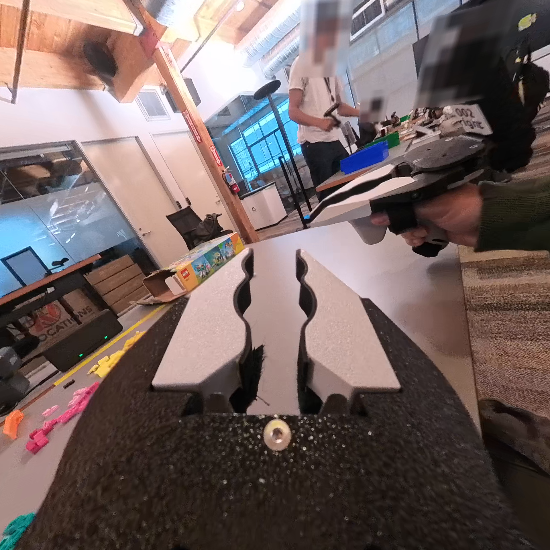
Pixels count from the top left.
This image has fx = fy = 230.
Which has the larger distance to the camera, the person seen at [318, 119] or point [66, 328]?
point [66, 328]

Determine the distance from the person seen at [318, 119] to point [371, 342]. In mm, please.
about 2140 millimetres

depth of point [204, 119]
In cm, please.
about 476.7 centimetres

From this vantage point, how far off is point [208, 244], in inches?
about 29.7 inches

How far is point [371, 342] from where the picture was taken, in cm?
about 7.6 centimetres

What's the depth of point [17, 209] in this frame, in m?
about 2.850 metres

